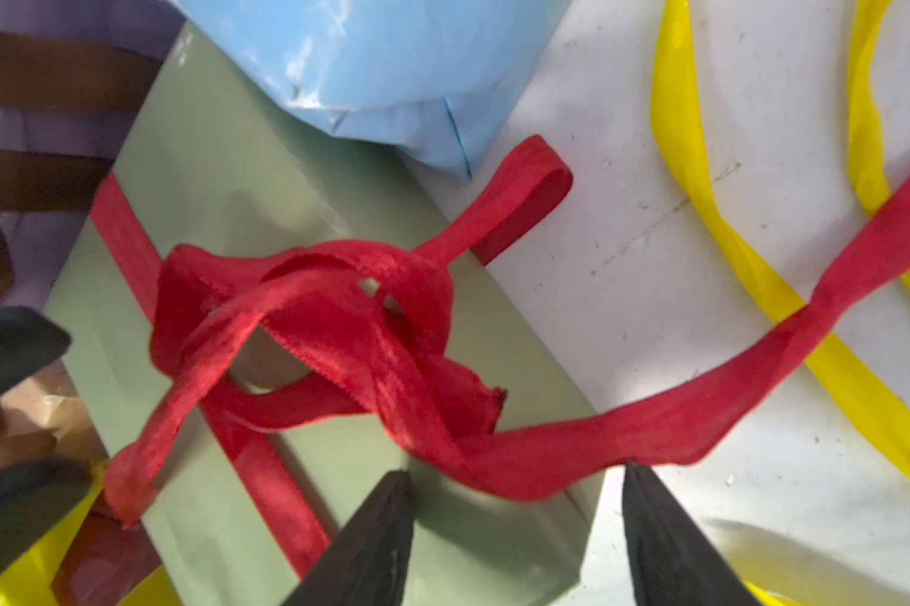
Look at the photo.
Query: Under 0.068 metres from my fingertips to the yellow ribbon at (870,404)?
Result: no
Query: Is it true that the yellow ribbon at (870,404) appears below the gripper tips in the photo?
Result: no
